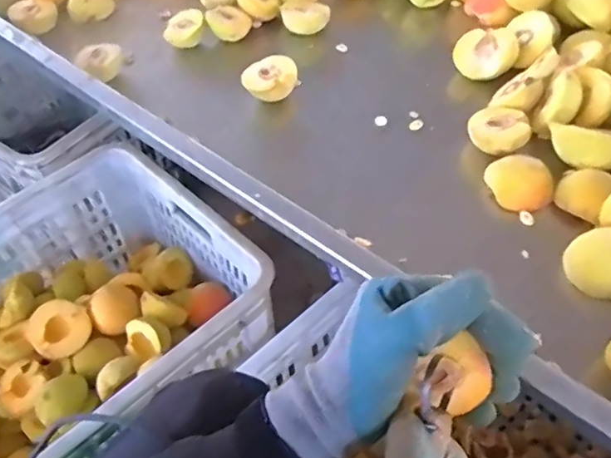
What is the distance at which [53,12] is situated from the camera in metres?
0.766

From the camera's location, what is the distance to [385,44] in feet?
2.373

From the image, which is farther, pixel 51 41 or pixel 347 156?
pixel 51 41

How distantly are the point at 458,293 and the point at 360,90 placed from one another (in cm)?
39.3

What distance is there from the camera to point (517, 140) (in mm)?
543

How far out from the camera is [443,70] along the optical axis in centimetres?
67.8

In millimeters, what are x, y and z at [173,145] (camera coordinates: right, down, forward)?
(-128, -80, 550)

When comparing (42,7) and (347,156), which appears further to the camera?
(42,7)

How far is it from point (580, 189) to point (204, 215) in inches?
16.94

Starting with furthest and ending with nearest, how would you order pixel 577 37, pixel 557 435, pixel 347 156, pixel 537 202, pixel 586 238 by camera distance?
pixel 557 435 → pixel 577 37 → pixel 347 156 → pixel 537 202 → pixel 586 238

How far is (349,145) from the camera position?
59.5 centimetres

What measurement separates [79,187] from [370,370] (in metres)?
0.635

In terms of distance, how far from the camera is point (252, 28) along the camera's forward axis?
2.423 feet

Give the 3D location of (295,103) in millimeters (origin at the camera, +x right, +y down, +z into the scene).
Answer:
(-11, -142, 643)

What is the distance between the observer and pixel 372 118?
61.4 cm

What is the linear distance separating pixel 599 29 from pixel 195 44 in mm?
478

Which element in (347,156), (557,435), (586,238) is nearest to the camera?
(586,238)

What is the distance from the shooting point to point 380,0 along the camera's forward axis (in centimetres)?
79.1

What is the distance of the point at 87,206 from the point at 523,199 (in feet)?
2.005

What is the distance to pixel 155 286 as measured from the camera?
0.823m

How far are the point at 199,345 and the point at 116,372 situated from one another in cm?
14.0

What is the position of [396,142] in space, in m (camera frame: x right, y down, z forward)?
(0.095, -0.090, 0.595)

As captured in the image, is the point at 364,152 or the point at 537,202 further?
the point at 364,152
